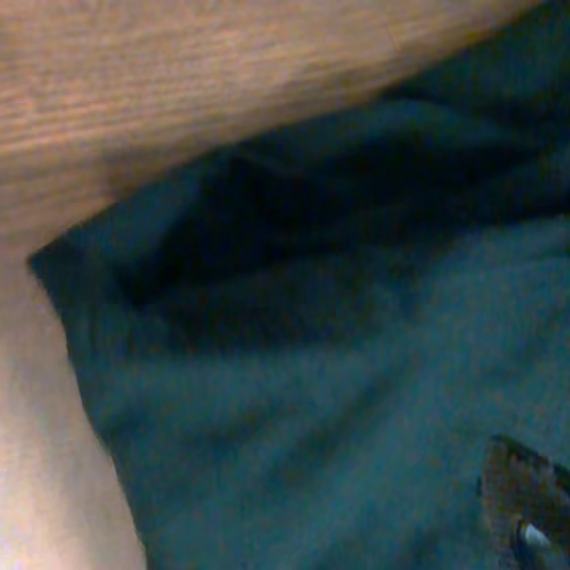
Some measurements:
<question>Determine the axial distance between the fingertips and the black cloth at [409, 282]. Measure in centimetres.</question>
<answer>11.4 cm.</answer>
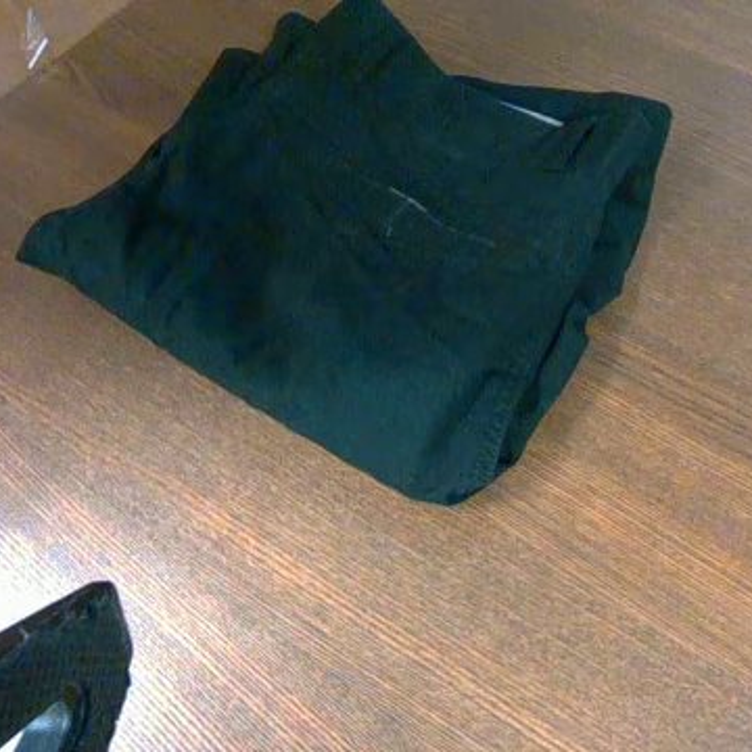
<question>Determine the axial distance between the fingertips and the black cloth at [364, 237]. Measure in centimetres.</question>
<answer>30.4 cm.</answer>
